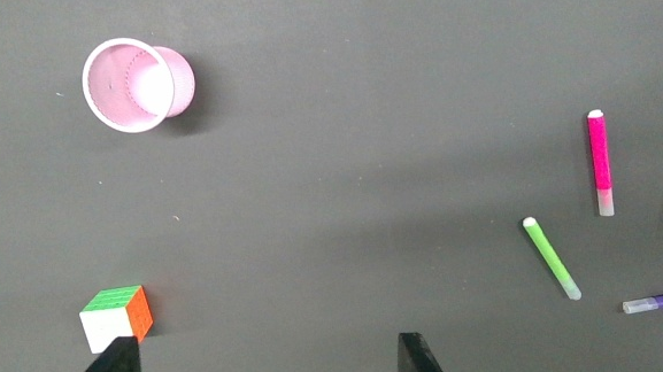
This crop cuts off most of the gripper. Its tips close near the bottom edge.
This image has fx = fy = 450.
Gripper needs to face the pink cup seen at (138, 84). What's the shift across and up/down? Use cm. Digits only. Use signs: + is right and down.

(-18.0, -16.1)

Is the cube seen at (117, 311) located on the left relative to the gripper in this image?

Yes

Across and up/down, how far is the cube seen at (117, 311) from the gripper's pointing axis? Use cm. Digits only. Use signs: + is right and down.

(-21.1, 11.2)

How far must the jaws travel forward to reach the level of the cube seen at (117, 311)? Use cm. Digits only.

36.6

